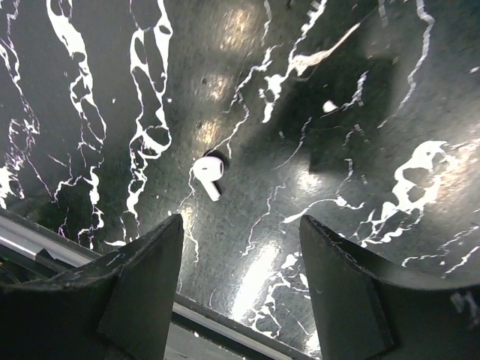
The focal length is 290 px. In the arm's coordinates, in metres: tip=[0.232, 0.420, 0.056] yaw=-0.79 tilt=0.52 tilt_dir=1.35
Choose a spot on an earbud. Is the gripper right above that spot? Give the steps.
Earbud: at (208, 166)
Where the gripper would land: (260, 185)
Error right in the image ≈ -0.030 m
Error up in the image ≈ 0.014 m
Image right, in the arm's axes = (cos(yaw), sin(yaw)) = (cos(-0.79), sin(-0.79)) = (0.704, -0.710)
Image up, in the arm's axes = (-sin(yaw), cos(yaw)) = (0.710, 0.704)
Move = error right × image right + error up × image up = -0.030 × (0.704, -0.710) + 0.014 × (0.710, 0.704) = (-0.011, 0.031) m
Target = tip + move = (0.232, 0.420) + (-0.011, 0.031) = (0.221, 0.451) m
Distance to move = √((-0.011)² + 0.031²) = 0.033 m
Lined up (within 0.02 m)? 0.033 ≥ 0.02, so no
